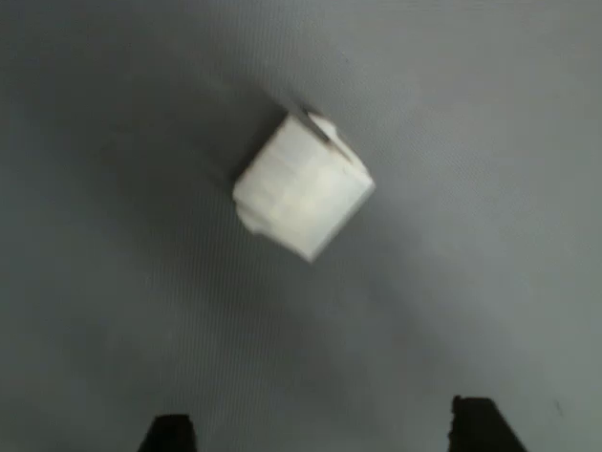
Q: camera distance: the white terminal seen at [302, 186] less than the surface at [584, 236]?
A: Yes
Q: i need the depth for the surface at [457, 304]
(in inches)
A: Around 6.2 in
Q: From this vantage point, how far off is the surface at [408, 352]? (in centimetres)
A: Around 16.2 cm
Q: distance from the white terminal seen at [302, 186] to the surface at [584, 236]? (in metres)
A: Around 0.077 m
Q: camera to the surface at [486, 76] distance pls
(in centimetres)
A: Around 13.9 cm
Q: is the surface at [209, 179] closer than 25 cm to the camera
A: Yes
